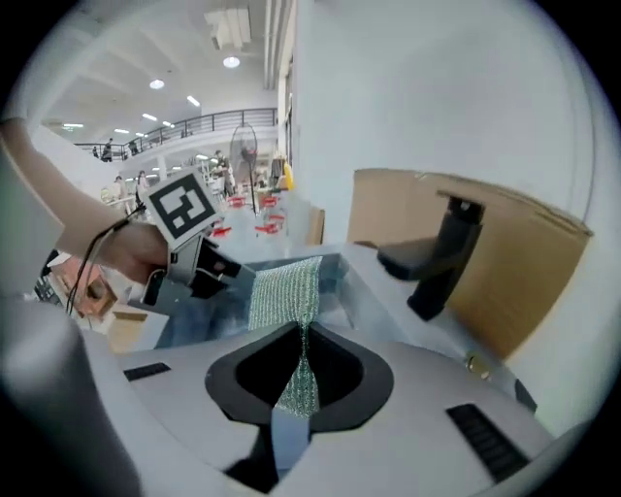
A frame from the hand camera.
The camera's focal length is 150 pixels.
[request] Find which of the spot at pixel (421, 260) and the spot at pixel (376, 220) lies farther from the camera.
[reply] The farther one is the spot at pixel (376, 220).
[request] Depth to the spot at pixel (383, 310), please.
[reply] Roughly 20.5 cm.
[request] In terms of depth, which comes first from the camera: the spot at pixel (418, 270) or the spot at pixel (381, 195)?
[reply] The spot at pixel (418, 270) is nearer the lens.
[request] How far is the spot at pixel (353, 133) from me, looking through this camera?
[reply] Its depth is about 46.7 cm.
